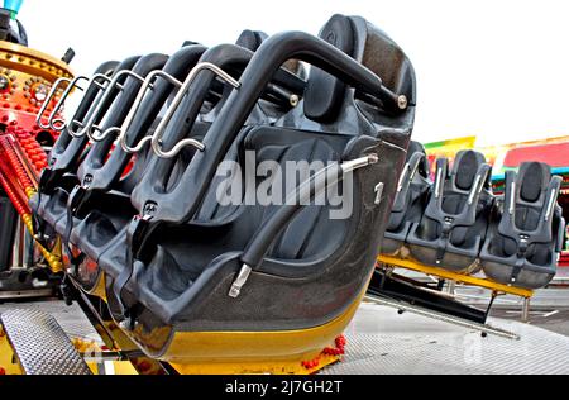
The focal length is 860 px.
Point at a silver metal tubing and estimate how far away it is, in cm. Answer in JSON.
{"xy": [175, 106], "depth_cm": 283.6}
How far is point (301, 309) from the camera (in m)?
3.034
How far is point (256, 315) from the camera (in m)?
2.920
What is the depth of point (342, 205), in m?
3.161
